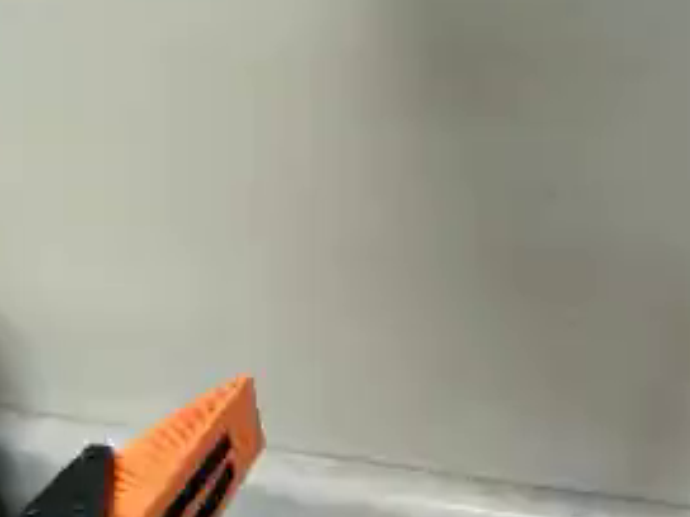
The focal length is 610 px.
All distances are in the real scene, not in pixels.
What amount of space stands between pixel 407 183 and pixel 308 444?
217 millimetres

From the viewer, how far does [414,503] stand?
0.405 meters

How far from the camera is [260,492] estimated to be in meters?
0.449

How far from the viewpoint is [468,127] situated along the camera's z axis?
0.303 meters

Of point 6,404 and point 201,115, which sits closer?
point 201,115

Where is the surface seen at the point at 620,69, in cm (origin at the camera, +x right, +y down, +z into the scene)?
(12.6, -8.9, 26.0)

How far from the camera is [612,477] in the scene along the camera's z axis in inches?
14.24

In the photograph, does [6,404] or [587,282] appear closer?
[587,282]

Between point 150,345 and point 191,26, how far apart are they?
22.4 centimetres

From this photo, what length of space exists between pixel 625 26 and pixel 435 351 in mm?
213

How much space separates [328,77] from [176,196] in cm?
12.8

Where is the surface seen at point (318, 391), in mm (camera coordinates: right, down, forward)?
(-15, 89, 422)

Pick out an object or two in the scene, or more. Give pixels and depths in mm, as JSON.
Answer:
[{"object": "smooth pale wall", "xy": [521, 77], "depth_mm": 281}]

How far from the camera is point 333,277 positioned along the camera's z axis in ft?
1.236

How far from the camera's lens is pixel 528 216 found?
30.9 cm

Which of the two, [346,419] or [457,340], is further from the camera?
[346,419]

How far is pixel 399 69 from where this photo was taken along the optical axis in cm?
30.4

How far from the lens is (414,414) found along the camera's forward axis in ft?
1.311
